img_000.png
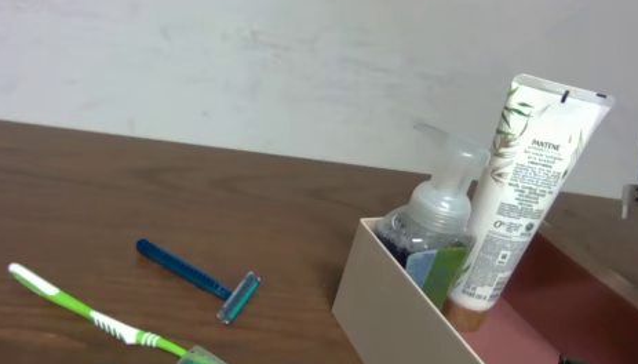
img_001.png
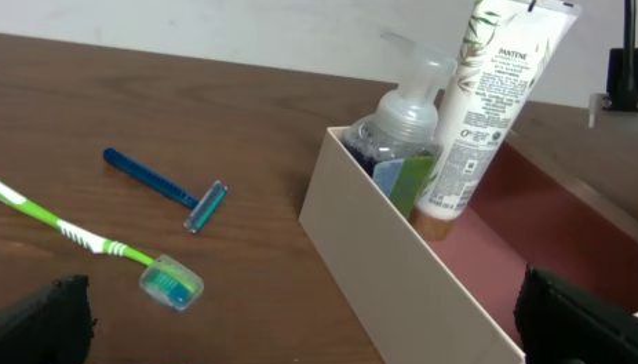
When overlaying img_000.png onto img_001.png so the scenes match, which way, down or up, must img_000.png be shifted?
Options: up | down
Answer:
up
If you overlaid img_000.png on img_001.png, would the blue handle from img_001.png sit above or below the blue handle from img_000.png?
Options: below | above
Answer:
above
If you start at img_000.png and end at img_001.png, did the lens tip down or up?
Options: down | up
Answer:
down
